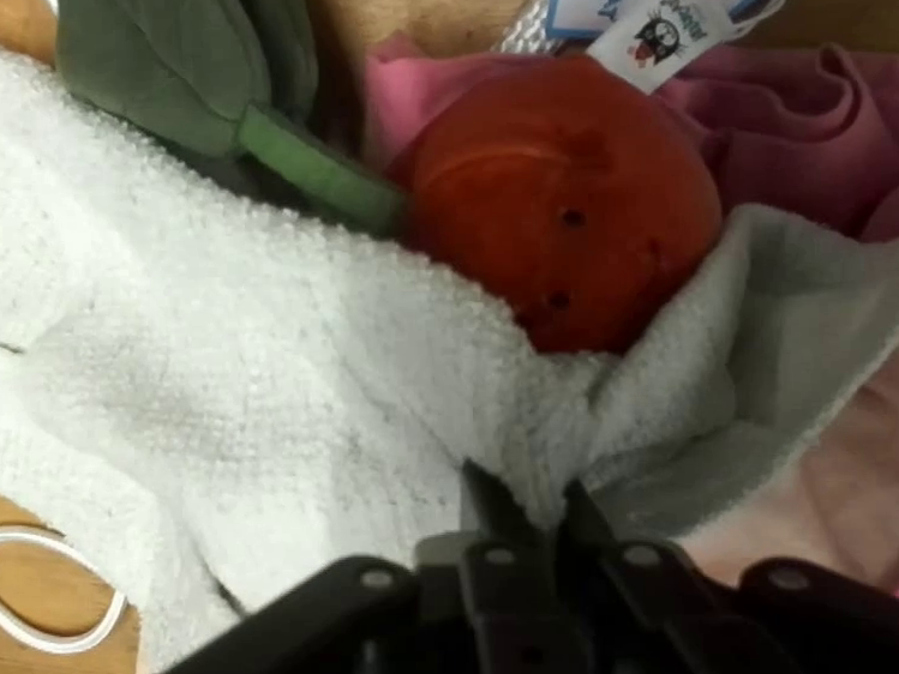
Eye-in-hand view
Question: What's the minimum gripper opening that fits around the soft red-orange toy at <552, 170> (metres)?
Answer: Around 0.057m, I'd say.

